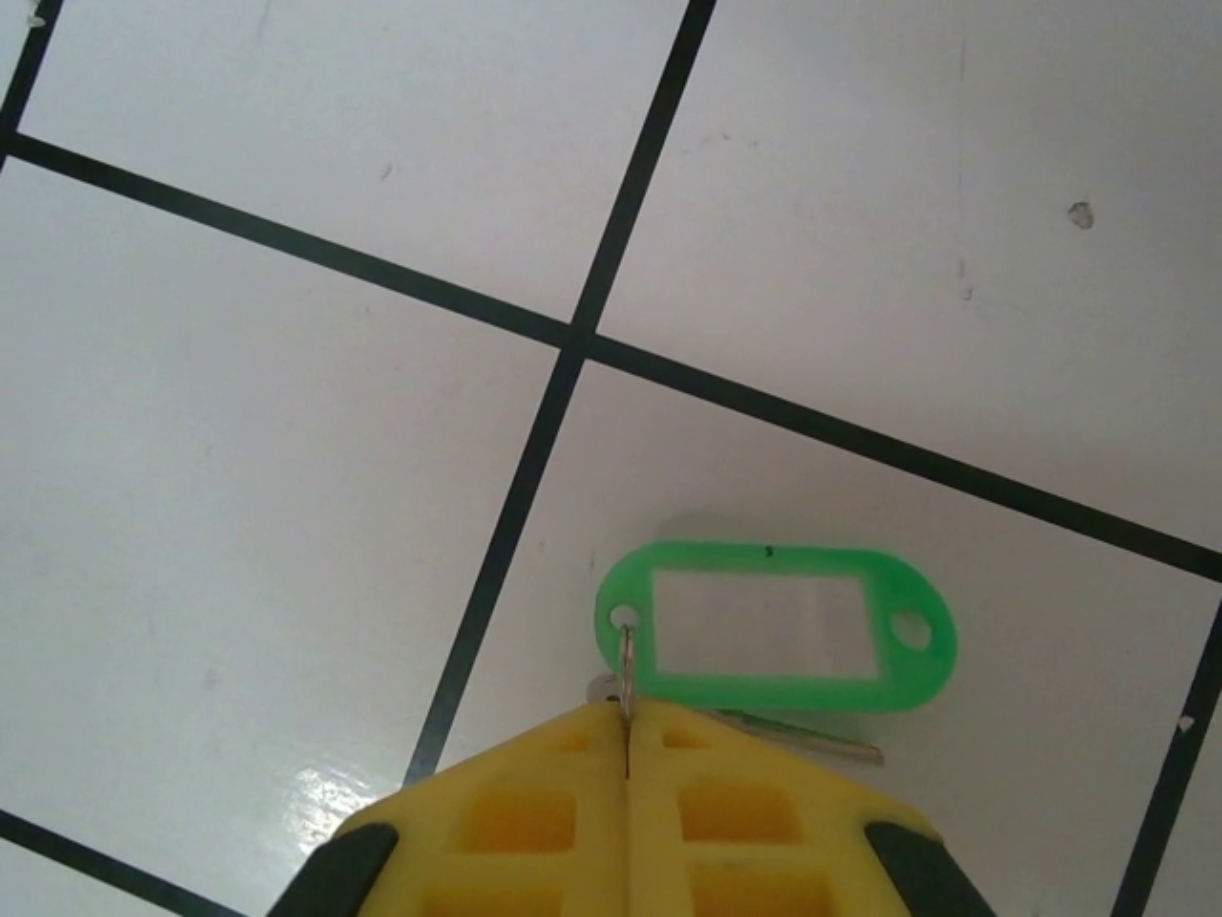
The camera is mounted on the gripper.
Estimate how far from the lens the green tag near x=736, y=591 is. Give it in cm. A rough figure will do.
It's roughly 11 cm from the lens.

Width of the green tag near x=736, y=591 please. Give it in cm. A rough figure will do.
Roughly 2 cm.

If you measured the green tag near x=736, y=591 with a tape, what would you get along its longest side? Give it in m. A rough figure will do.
0.05 m.

